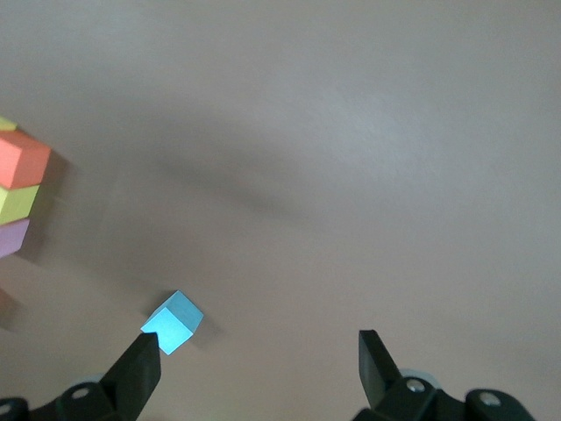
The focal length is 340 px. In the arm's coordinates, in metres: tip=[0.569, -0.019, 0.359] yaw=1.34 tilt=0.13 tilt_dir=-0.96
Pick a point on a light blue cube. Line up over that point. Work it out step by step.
Light blue cube: at (176, 319)
Where the gripper would land: (294, 200)
Offset right in the image ≈ -0.177 m
Offset up in the image ≈ -0.174 m
Image right, in the arm's axes = (cos(yaw), sin(yaw)) = (cos(1.34), sin(1.34)) = (0.229, 0.973)
Image up, in the arm's axes = (-sin(yaw), cos(yaw)) = (-0.973, 0.229)
Move = offset right · image right + offset up · image up = -0.177 · (0.229, 0.973) + (-0.174) · (-0.973, 0.229) = (0.129, -0.212) m
New position = tip + move = (0.569, -0.019) + (0.129, -0.212) = (0.698, -0.231) m
Length of the move = √(0.129² + (-0.212)²) = 0.248 m
Lined up before the move (within 0.02 m)? 0.248 ≥ 0.02, so no
